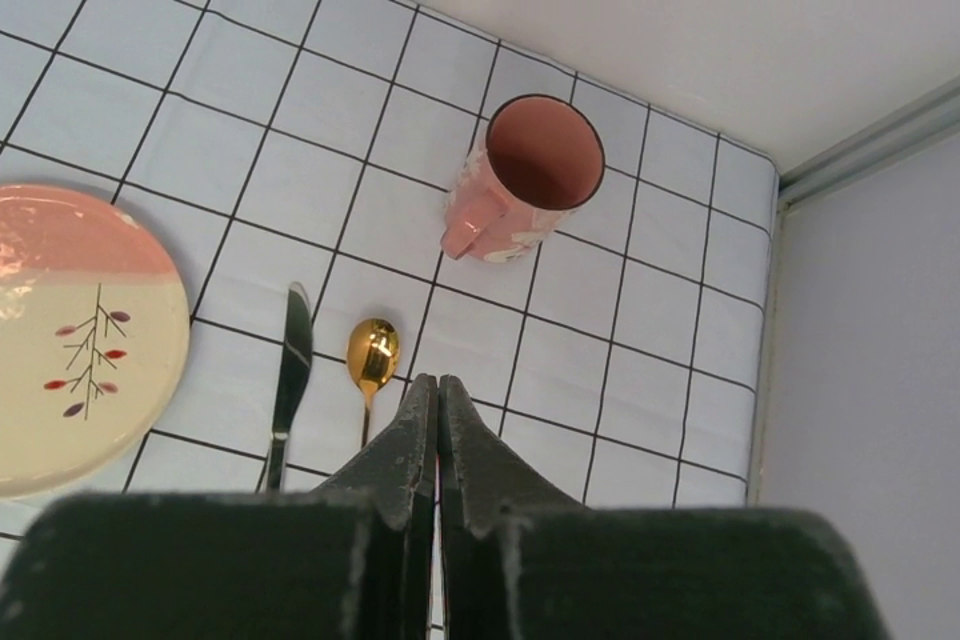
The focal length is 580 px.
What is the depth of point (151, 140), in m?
0.435
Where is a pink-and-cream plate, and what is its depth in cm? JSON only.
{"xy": [34, 310], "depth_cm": 38.2}
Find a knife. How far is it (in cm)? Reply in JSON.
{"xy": [296, 332], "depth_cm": 42.9}
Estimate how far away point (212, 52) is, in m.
0.464
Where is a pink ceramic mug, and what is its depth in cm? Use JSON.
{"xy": [512, 203], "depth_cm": 37.6}
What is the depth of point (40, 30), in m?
0.432
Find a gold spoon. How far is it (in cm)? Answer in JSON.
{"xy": [375, 343], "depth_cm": 41.7}
